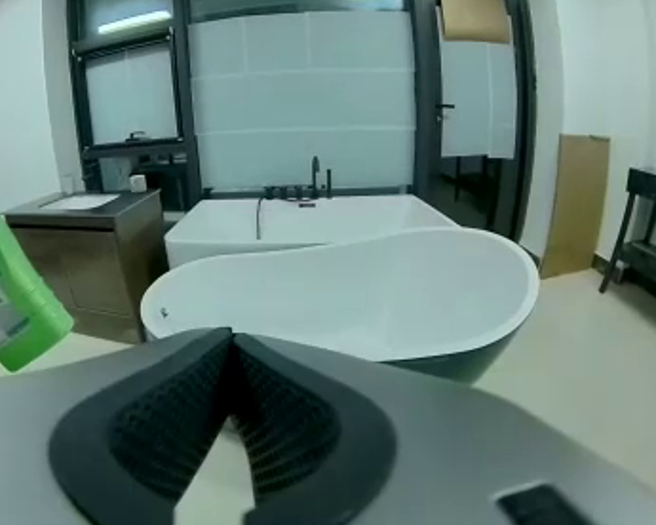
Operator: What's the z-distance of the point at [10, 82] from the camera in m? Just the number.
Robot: 0.89
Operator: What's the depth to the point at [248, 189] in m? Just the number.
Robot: 1.80
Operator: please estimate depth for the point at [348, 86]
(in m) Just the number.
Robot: 1.58
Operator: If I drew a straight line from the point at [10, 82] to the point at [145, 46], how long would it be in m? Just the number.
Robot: 1.06
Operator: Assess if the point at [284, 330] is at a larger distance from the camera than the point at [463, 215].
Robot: No
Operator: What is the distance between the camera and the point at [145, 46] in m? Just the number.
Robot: 1.22
